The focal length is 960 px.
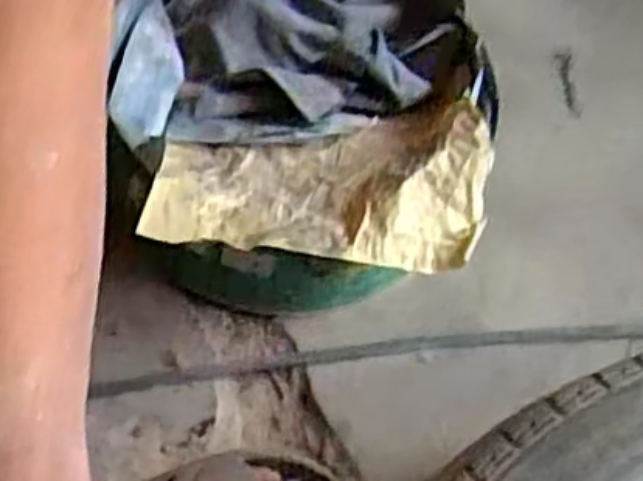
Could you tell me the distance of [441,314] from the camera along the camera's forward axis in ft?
2.205

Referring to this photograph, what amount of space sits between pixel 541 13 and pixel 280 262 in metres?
0.350

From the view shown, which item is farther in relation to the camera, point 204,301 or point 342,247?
point 204,301

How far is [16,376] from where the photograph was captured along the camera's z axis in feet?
1.181

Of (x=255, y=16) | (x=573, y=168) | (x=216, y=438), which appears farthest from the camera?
(x=573, y=168)

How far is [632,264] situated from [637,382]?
0.294 metres

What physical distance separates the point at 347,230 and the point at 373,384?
139 mm

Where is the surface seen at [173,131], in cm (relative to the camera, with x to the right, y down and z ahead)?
(-10.1, -7.4, 64.2)

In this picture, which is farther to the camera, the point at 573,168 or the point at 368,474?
the point at 573,168

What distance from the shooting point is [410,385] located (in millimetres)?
651

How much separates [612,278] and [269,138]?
0.901 ft

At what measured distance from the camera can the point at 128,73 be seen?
2.160ft

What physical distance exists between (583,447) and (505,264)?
0.959 feet

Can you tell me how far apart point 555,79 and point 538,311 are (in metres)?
0.216

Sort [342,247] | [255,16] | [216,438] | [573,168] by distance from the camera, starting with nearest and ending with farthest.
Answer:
[342,247], [216,438], [255,16], [573,168]

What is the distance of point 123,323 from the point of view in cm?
63.7

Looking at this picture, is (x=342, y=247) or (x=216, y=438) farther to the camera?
(x=216, y=438)

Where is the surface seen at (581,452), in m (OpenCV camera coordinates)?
(0.110, 0.090, 0.423)

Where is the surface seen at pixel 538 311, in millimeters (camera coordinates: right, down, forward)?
(150, 49, 689)

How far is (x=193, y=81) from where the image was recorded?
2.173 feet

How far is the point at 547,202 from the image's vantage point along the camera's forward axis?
0.748 m

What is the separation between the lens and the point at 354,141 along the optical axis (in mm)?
635

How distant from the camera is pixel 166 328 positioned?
2.101 ft
